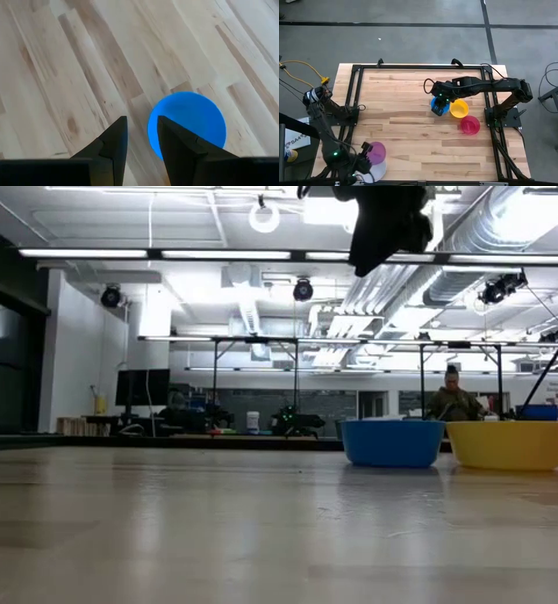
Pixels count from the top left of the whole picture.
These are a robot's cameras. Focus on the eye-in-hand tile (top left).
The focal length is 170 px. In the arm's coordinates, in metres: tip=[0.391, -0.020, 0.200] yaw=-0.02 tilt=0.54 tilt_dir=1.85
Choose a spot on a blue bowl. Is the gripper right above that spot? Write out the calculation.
Blue bowl: pixel (190, 124)
Spot straight below the gripper: (153, 120)
Offset right in the image ≈ 0.066 m
Offset up in the image ≈ -0.006 m
Image right, in the arm's axes = (cos(yaw), sin(yaw)) = (cos(-0.02), sin(-0.02)) = (1.000, -0.020)
Image up, in the arm's axes = (-sin(yaw), cos(yaw)) = (0.020, 1.000)
Move = offset right × image right + offset up × image up = 0.066 × (1.000, -0.020) + (-0.006) × (0.020, 1.000) = (0.066, -0.007) m
Goal = tip + move = (0.391, -0.020) + (0.066, -0.007) = (0.457, -0.027) m
Length of the move = √(0.066² + (-0.007)²) = 0.066 m
Lined up (within 0.02 m)? 0.066 ≥ 0.02, so no
